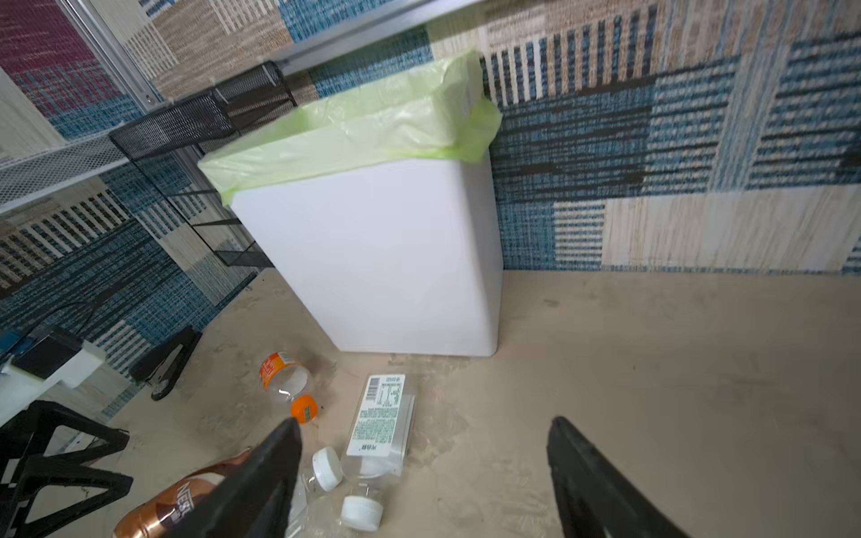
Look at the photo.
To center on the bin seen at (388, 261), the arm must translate left.
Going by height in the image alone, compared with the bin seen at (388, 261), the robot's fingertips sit lower.
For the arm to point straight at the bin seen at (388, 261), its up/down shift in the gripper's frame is 61 mm down.
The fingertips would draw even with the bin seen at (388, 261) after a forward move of 243 mm.
